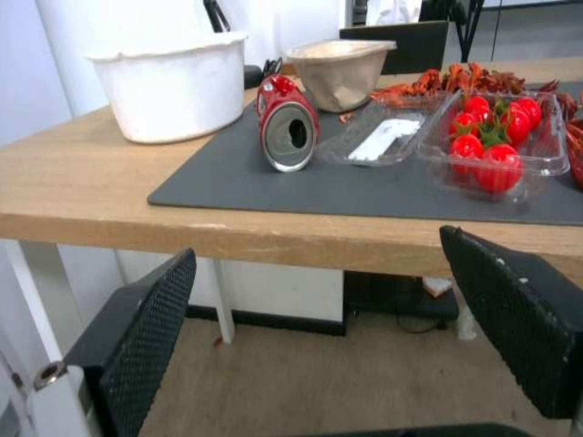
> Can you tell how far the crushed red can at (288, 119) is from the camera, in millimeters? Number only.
285
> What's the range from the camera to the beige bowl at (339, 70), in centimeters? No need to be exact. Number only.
40
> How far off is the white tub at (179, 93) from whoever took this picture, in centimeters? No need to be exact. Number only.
38
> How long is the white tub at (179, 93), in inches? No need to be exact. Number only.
7
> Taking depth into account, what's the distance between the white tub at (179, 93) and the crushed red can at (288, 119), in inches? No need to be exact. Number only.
7
